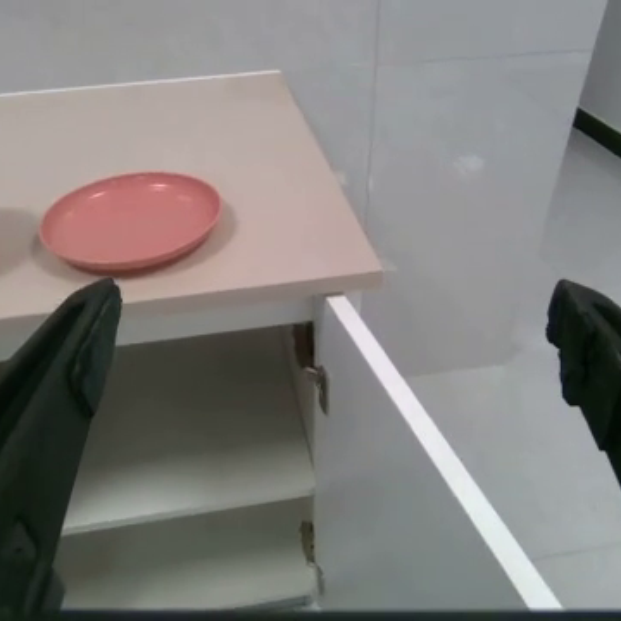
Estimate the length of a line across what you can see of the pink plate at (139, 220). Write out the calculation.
Actual size: about 16.4 cm
Opposite edges: (40, 235), (219, 209)
Size in pixels = sqrt((219 - 40)^2 + (235 - 209)^2) = 181 px
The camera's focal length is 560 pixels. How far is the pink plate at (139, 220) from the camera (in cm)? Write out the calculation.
Depth = focal length * actual size / size in pixels = 560 * 16.4 / 181 = 50.7 cm
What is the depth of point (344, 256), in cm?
48.0
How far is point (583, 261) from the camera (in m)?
1.634
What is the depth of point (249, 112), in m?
0.753
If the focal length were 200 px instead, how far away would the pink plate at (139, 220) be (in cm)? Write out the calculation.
Depth = focal length * actual size / size in pixels = 200 * 16.4 / 181 = 18.1 cm
